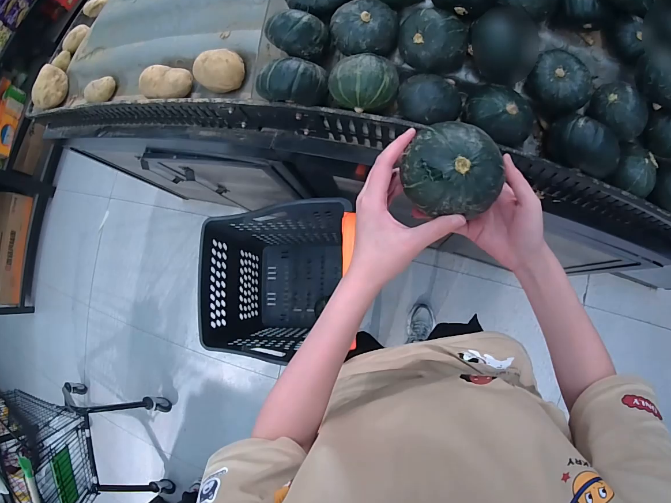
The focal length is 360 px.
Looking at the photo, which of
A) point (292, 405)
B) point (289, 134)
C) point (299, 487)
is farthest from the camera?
point (289, 134)

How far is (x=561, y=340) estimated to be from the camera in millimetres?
308

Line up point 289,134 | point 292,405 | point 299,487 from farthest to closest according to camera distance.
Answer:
1. point 289,134
2. point 292,405
3. point 299,487

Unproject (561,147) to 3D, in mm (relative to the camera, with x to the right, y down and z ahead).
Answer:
(300, -151, 396)

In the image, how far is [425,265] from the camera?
1382 millimetres

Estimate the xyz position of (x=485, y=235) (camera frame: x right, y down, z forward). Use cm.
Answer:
(15.1, -1.8, 33.5)

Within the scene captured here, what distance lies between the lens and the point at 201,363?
4.979 ft

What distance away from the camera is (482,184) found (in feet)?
0.87

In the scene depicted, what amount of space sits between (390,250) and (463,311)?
1.19 m

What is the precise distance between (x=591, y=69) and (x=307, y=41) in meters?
0.43

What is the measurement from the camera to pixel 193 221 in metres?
1.64

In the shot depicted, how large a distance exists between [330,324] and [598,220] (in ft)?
1.76

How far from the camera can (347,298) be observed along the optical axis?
322 mm

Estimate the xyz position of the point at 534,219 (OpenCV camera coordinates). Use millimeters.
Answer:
(178, -33, 283)

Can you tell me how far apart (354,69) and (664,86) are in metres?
0.41

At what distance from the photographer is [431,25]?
36.8 centimetres

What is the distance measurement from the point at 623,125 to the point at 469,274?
1.10 metres

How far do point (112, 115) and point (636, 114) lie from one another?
940mm

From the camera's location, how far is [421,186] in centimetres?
28.4

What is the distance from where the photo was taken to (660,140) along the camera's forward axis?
0.33m

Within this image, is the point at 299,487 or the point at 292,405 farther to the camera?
the point at 292,405

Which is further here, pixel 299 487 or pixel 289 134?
pixel 289 134
